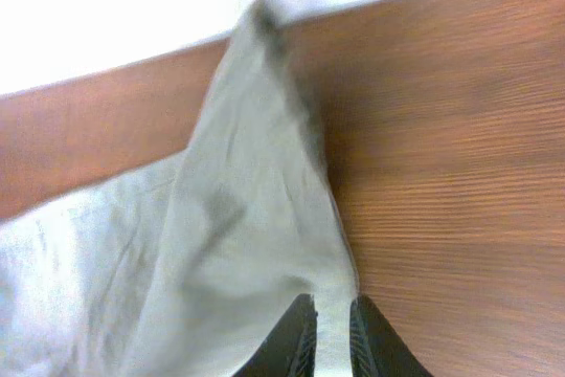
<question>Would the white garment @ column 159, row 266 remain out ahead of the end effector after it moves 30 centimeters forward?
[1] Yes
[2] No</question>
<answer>[2]</answer>
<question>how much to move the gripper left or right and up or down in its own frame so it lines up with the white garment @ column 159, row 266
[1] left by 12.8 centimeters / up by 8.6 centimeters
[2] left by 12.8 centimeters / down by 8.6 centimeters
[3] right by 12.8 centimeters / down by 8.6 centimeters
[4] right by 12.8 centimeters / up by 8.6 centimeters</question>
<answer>[2]</answer>
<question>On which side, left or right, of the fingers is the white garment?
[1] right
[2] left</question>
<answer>[2]</answer>
